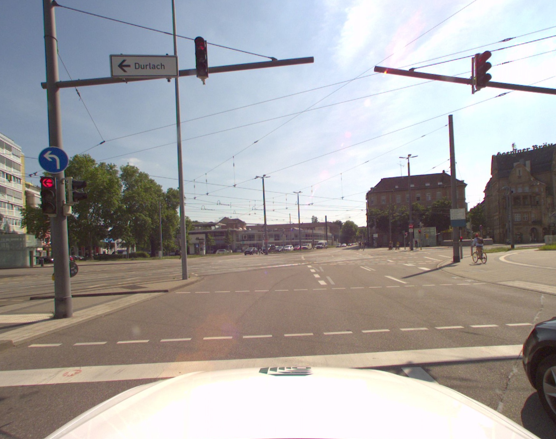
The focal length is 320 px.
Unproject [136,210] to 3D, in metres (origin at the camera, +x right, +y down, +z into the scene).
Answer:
(-32.45, -1.77, 73.86)

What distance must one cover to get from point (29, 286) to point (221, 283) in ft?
33.5

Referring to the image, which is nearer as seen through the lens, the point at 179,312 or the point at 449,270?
the point at 179,312

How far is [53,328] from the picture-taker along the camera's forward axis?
20.2ft

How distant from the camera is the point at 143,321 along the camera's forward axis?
6705 mm

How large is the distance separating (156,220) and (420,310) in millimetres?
66199

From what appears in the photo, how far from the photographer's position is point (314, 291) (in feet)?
35.3

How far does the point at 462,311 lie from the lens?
6.97 m

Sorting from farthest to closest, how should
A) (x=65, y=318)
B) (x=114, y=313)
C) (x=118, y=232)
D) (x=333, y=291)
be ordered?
(x=118, y=232) → (x=333, y=291) → (x=114, y=313) → (x=65, y=318)

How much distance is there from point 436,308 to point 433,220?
77.7 meters

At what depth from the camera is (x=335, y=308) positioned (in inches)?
300

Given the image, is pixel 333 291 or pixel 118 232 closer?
pixel 333 291

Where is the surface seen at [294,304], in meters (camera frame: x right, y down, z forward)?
(0.45, 2.25, 8.34)

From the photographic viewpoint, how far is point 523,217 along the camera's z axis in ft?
255

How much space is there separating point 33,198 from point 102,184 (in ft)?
84.2

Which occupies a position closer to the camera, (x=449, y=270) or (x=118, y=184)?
(x=449, y=270)

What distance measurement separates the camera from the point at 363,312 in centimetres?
695

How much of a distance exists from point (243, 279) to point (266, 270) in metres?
4.36

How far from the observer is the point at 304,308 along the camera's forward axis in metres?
7.70

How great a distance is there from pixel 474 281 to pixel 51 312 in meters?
14.3

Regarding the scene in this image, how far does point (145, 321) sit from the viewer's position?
21.9ft

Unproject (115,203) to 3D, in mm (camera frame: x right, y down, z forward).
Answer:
(-29335, -2795, 58414)

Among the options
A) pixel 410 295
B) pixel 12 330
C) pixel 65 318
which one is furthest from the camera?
pixel 410 295
